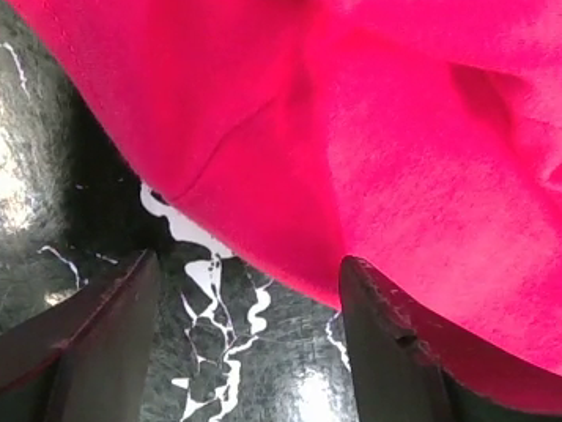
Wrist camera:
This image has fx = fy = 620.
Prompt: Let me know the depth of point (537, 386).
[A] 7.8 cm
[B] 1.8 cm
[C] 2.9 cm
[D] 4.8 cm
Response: A

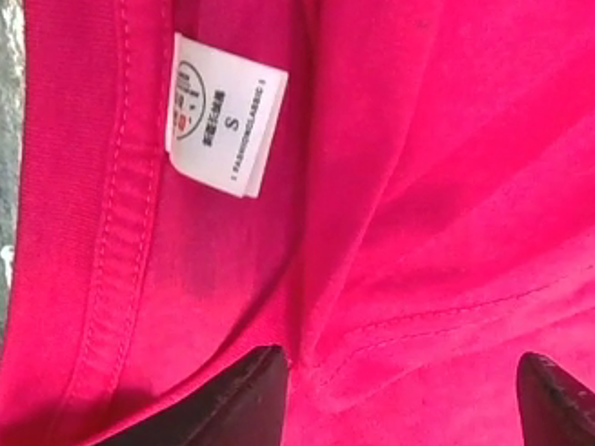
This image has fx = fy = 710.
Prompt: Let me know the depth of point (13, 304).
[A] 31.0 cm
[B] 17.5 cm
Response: B

